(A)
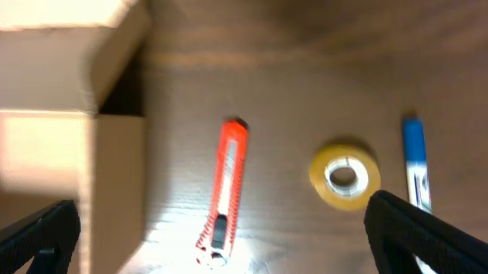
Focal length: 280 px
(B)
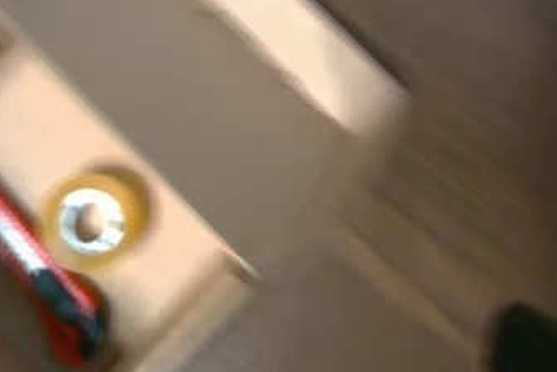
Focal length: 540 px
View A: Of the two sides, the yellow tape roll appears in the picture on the right.
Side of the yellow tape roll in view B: left.
